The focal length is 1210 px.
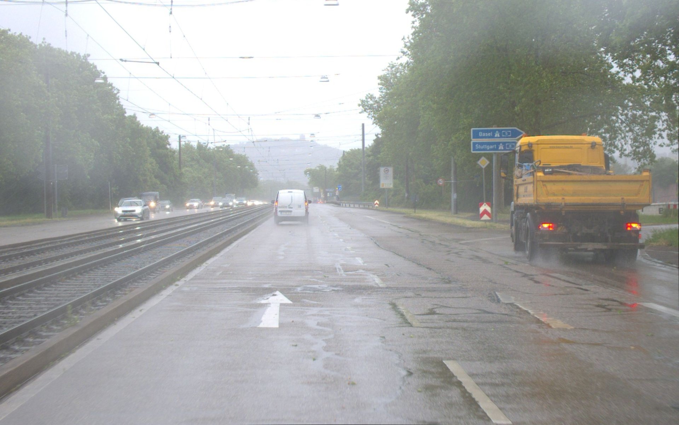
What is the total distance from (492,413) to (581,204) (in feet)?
57.9

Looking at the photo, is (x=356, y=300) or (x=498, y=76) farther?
(x=498, y=76)

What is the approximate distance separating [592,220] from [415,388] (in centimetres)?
1742

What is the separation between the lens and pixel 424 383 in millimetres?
9843

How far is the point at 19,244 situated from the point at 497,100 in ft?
118

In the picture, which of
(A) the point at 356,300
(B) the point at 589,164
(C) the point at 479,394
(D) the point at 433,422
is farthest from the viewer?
(B) the point at 589,164

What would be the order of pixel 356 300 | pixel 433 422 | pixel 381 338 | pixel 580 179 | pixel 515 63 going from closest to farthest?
pixel 433 422
pixel 381 338
pixel 356 300
pixel 580 179
pixel 515 63

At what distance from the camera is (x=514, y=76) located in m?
62.8

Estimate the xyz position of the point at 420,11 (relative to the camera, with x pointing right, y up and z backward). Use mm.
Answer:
(4402, 10314, -63995)

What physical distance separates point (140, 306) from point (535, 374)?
681 centimetres

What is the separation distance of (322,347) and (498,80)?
177 feet

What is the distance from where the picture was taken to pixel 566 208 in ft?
85.2

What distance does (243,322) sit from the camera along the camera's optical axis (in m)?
14.6

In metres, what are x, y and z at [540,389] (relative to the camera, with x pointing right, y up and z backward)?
(1.61, -1.43, -9.63)

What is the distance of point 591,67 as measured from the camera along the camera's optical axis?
6733 centimetres

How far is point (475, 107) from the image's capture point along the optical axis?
219ft

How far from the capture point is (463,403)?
9081mm

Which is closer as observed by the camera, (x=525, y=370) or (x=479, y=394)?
(x=479, y=394)

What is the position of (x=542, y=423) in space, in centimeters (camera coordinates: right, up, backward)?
(139, -145, -820)

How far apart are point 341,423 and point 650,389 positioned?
9.40ft

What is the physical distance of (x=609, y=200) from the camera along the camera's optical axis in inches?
1013

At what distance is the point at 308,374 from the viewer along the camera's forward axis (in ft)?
34.2

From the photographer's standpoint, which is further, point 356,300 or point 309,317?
point 356,300
